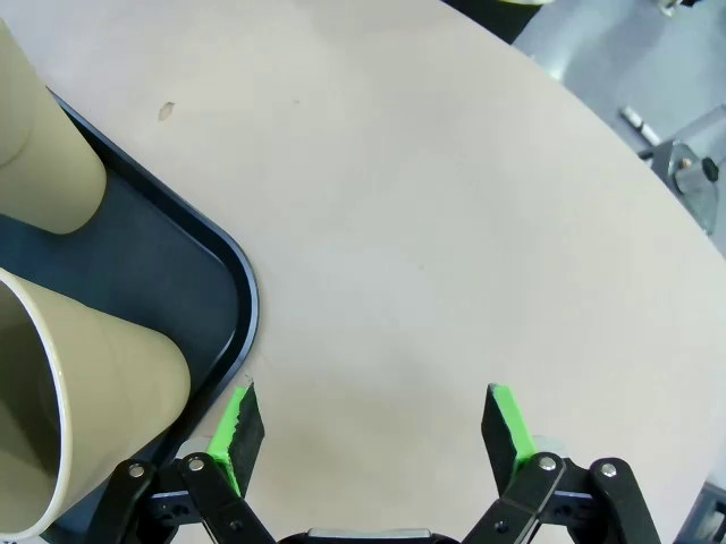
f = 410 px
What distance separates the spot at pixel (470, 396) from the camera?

25.8 cm.

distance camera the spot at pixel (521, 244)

27.9 cm.

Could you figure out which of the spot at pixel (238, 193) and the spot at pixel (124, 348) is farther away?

The spot at pixel (238, 193).

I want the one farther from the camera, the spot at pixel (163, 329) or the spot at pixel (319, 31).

The spot at pixel (319, 31).

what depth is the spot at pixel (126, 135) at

25.4 cm.

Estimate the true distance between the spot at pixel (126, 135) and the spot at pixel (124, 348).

19.2 cm.

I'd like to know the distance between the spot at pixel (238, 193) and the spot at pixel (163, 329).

10.1 cm.

